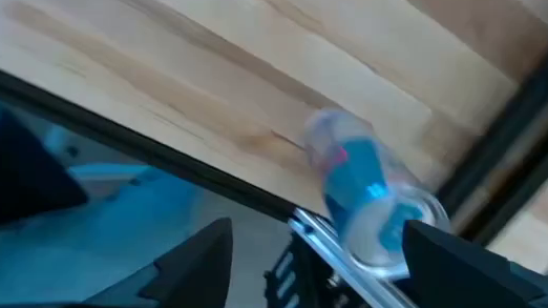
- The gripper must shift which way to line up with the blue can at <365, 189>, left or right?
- right
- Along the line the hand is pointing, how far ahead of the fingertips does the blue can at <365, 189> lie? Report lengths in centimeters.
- 6 centimeters
